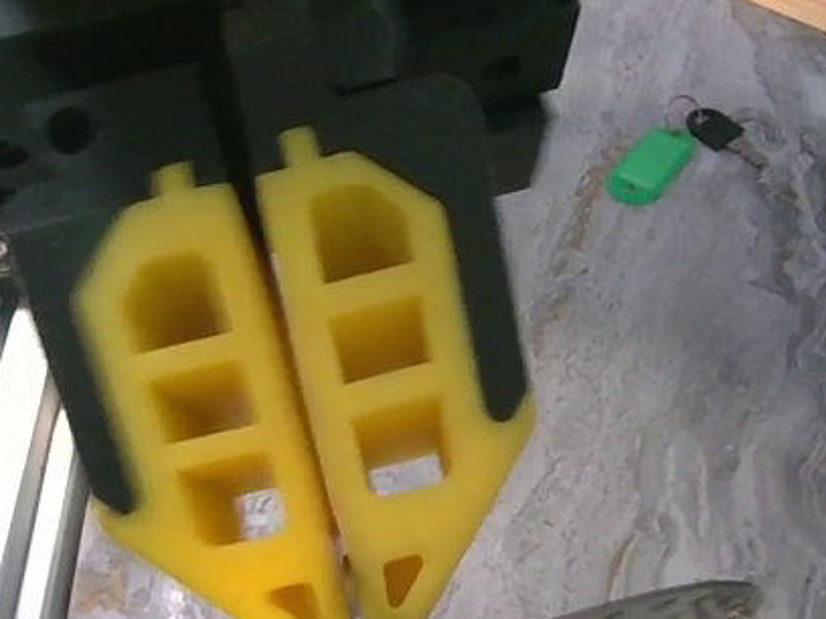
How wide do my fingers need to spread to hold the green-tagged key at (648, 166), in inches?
0.9 in
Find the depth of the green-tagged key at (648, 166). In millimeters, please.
333 mm
